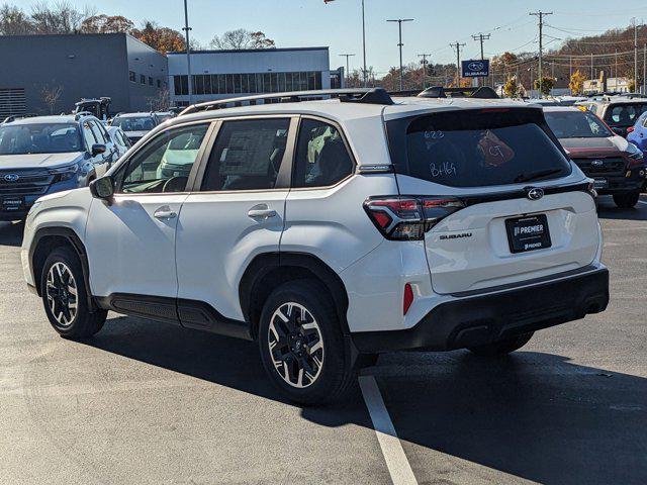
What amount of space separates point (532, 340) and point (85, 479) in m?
3.84

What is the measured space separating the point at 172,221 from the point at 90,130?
11216mm

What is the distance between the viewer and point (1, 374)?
645 centimetres

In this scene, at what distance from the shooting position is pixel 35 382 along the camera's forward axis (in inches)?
245

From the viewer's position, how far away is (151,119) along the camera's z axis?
3200 cm

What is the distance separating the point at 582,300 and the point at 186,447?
2552mm

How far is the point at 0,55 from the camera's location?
7544 cm

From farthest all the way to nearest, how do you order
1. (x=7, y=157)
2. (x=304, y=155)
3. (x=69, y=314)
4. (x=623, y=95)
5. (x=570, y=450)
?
(x=623, y=95) → (x=7, y=157) → (x=69, y=314) → (x=304, y=155) → (x=570, y=450)

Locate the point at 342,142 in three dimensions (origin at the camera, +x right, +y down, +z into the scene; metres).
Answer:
(0.11, -0.59, 5.29)

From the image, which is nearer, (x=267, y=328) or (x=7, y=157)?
(x=267, y=328)

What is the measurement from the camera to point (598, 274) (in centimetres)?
563

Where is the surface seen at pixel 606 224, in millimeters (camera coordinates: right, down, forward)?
(4463, -279, 14086)

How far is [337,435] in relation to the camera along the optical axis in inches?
198

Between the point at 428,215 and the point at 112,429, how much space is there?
222 cm

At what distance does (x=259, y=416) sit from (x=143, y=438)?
2.35 ft

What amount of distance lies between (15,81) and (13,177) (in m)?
66.7

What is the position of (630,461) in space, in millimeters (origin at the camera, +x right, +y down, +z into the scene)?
(1557, 1111, 4527)

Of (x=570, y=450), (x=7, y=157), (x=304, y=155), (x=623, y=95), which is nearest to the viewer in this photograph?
(x=570, y=450)

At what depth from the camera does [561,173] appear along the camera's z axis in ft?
18.4

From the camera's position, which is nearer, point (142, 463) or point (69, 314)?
point (142, 463)

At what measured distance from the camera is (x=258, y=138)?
587 cm

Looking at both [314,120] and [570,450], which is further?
[314,120]

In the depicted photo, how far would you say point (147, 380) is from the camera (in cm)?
627
